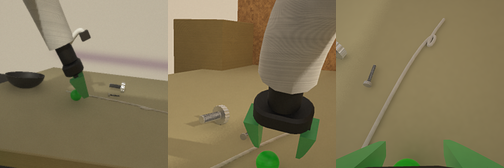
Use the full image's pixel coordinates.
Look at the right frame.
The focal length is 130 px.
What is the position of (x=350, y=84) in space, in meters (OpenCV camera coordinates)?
(-0.130, 0.001, 0.251)

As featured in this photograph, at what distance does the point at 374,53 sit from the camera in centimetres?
28.5

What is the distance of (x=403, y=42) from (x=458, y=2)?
17.7 centimetres

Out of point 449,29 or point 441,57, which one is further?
point 449,29

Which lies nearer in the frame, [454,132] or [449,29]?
[454,132]

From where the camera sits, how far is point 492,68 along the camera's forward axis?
217 mm

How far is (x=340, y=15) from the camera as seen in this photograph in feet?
1.310

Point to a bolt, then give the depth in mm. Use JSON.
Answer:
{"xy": [368, 82], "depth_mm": 230}

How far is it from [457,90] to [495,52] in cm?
10.1

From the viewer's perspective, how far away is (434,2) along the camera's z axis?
1.144 ft

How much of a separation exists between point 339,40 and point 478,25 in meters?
0.325

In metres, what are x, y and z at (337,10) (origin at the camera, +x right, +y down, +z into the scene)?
(-0.258, -0.231, 0.421)

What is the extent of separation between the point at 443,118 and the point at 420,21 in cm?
23.5

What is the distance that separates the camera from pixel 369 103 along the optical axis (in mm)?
223

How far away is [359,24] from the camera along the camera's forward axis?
0.354 meters

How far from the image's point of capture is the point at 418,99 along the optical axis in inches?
8.30

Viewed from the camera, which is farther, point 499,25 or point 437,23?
point 437,23

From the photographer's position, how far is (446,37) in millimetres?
273
